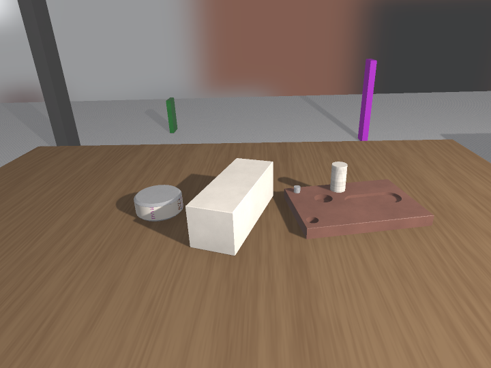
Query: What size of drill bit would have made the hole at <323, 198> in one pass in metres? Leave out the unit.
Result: 0.033
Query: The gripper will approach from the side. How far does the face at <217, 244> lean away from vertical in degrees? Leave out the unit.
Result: 0
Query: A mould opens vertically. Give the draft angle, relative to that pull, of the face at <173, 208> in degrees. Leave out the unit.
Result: 0
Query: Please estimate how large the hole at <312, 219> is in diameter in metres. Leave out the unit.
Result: 0.020
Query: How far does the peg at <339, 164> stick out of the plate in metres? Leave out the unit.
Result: 0.051
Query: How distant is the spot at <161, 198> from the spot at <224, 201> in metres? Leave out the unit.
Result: 0.153
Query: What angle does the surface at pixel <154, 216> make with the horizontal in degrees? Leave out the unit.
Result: 90
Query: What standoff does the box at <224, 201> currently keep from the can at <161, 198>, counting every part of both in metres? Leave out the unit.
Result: 0.067
